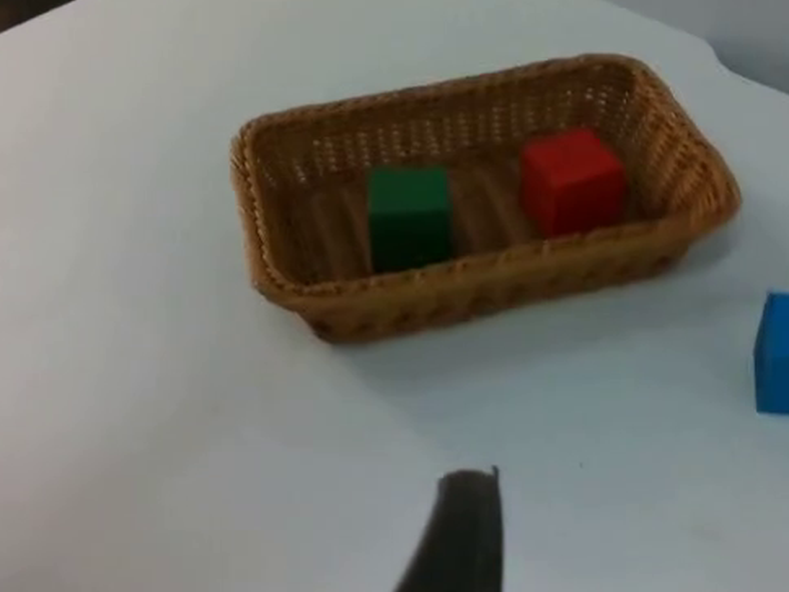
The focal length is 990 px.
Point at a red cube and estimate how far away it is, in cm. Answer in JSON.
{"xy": [571, 193], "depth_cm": 61.2}
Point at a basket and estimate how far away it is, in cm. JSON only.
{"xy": [304, 160], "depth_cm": 68.0}
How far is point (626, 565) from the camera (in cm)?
48.6
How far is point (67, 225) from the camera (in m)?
0.694
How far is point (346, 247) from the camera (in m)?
0.647
